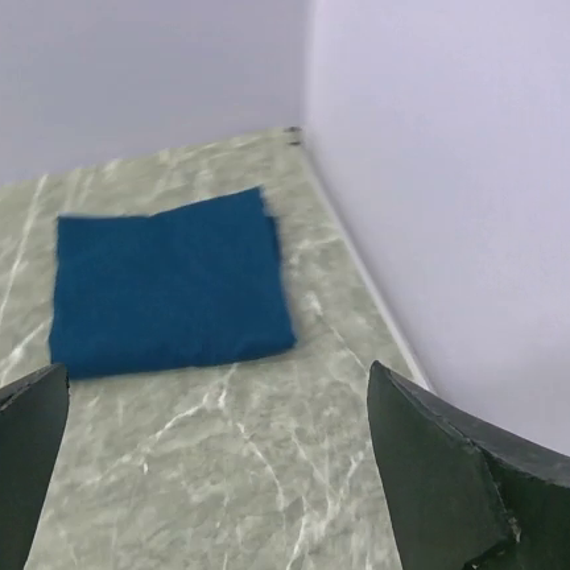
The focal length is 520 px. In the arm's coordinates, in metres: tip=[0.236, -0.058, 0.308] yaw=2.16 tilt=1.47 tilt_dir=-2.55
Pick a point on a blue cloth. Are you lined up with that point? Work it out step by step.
Blue cloth: at (174, 289)
Where the gripper would land if lowered vertically: (257, 559)
Offset right in the picture ≈ -0.076 m
Offset up in the picture ≈ 0.243 m
Picture right, in the arm's axes = (cos(yaw), sin(yaw)) = (cos(2.16), sin(2.16)) = (-0.556, 0.831)
Picture up, in the arm's axes = (-sin(yaw), cos(yaw)) = (-0.831, -0.556)
Move = offset right × picture right + offset up × picture up = -0.076 × (-0.556, 0.831) + 0.243 × (-0.831, -0.556) = (-0.160, -0.198) m
New position = tip + move = (0.236, -0.058) + (-0.160, -0.198) = (0.076, -0.256) m
Length of the move = √((-0.160)² + (-0.198)²) = 0.255 m
Lined up (within 0.02 m)? 0.255 ≥ 0.02, so no
